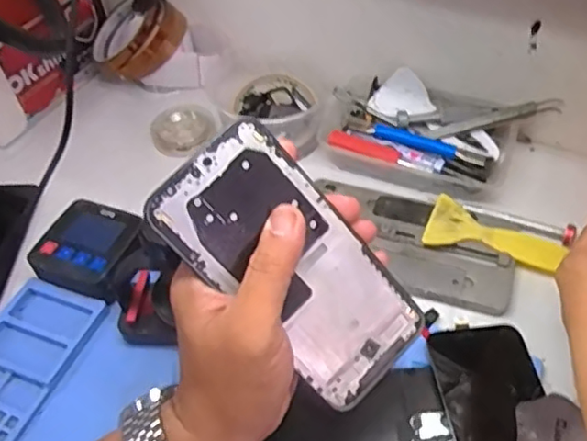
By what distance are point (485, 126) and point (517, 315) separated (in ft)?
0.597

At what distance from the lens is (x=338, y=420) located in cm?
39.5

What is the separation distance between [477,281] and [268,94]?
282mm

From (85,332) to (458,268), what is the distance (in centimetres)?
28.2

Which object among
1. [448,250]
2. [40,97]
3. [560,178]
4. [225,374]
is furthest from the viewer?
[40,97]

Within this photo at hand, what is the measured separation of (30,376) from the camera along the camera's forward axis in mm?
426

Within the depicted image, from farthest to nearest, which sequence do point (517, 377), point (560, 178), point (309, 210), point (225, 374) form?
1. point (560, 178)
2. point (517, 377)
3. point (309, 210)
4. point (225, 374)

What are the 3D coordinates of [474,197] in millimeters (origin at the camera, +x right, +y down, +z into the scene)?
(159, -20, 515)

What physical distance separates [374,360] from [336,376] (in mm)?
24

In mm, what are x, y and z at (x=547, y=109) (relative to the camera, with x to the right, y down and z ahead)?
(228, -100, 527)

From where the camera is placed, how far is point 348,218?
318 millimetres

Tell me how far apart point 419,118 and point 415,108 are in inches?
0.54

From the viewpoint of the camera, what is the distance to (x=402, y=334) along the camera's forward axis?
34.0cm

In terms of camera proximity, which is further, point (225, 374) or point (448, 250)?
point (448, 250)

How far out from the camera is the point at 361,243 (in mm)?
325

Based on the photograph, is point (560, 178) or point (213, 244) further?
point (560, 178)

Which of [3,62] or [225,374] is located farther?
[3,62]

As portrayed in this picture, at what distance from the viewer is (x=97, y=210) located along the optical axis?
486 mm

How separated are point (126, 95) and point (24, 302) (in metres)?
0.276

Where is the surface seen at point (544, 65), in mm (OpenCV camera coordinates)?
(216, -133, 504)

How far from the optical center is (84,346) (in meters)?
0.439

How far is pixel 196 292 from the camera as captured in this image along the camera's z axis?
29.7 cm

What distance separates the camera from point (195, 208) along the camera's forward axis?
0.295 meters
